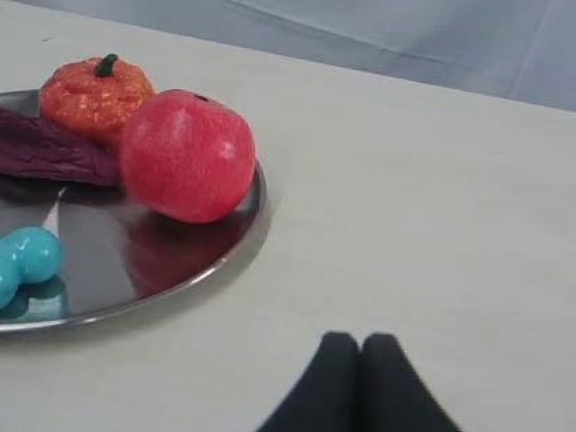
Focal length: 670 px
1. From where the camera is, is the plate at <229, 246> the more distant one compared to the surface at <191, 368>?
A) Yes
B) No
A
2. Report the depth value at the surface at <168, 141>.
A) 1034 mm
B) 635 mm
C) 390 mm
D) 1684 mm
C
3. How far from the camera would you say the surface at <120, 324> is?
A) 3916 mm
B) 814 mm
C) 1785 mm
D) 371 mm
D
